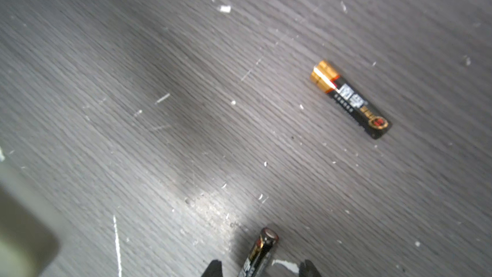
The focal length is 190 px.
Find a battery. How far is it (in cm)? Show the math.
Pixel: (327, 77)
Endpoints: (315, 66), (385, 132)
Apparent size = sqrt((385 - 315)**2 + (132 - 66)**2) = 96 px
Real size ~ 4.3 cm
Depth = focal length * real size / apparent size = 190 * 4.3 / 96 = 8.5 cm
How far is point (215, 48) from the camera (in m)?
0.11
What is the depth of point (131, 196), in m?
0.12
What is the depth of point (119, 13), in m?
0.12
